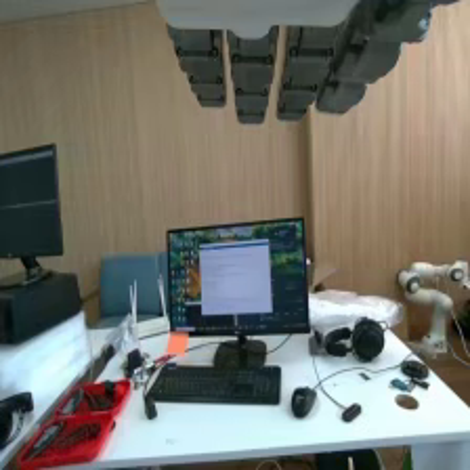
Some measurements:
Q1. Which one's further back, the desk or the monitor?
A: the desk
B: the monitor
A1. B

